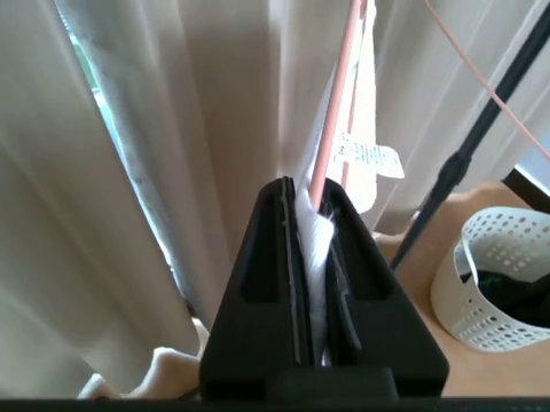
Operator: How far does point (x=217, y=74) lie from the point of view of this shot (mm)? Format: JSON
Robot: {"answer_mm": 504}
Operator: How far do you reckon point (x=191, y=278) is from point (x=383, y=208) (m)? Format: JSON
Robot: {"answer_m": 0.602}
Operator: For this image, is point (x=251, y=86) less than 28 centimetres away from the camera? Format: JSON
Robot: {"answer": false}
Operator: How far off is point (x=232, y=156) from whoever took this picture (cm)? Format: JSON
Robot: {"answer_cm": 63.9}
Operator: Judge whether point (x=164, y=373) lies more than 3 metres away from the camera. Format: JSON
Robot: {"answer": false}
